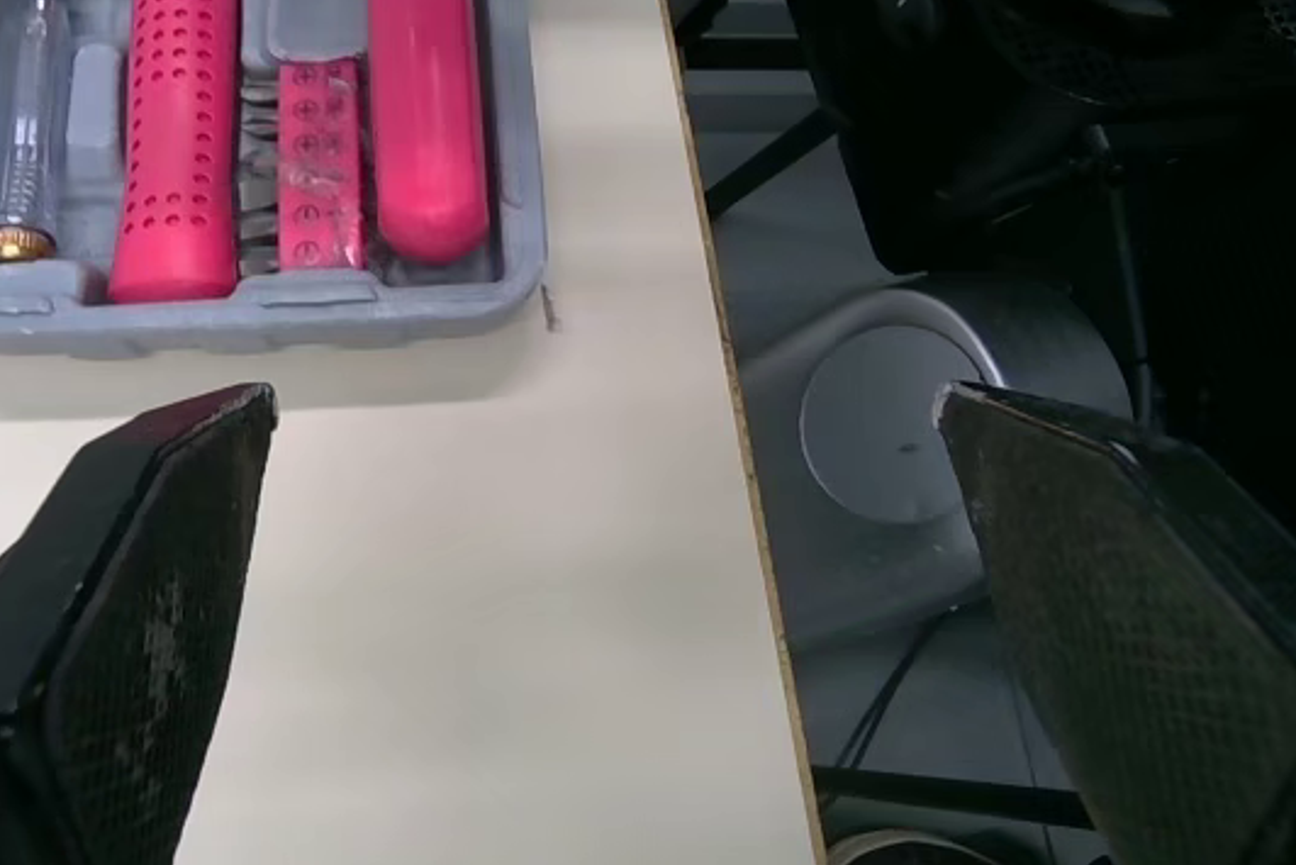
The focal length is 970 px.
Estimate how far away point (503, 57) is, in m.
0.19
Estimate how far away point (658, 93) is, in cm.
22.1
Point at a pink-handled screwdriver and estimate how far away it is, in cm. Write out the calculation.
Location: (174, 252)
Endpoints: (133, 17), (237, 19)
Span in the image = sqrt((237 - 133)^2 + (19 - 17)^2) = 104 px
Actual span: about 2.0 cm
Distance = focal length * actual span / span in the image = 970 * 2.0 / 104 = 18.7 cm
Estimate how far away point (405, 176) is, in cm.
17.8
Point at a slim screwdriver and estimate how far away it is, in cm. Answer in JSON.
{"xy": [23, 220], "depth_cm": 17.8}
